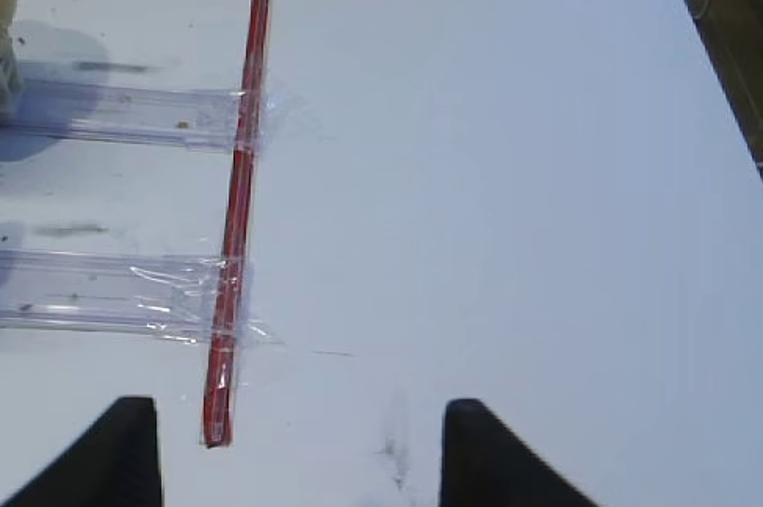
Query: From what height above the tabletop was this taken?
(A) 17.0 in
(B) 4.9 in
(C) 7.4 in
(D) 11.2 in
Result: D
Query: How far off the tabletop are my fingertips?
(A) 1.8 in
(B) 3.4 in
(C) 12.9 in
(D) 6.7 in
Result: D
